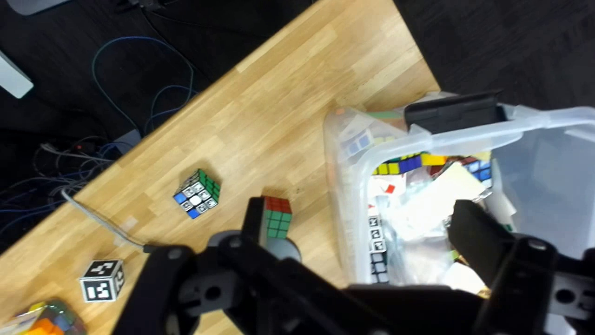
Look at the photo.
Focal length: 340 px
* **width (the blue-faced cube @ (197, 193)):** 2.7 inches
